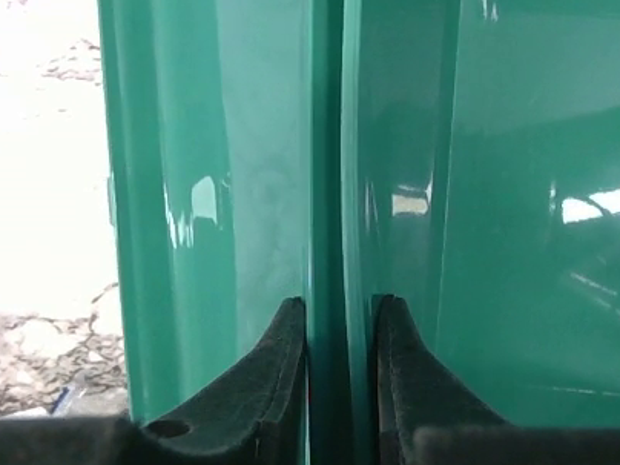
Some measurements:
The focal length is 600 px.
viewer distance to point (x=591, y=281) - 210 millimetres
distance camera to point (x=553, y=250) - 214 millimetres
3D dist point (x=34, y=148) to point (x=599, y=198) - 242 millimetres
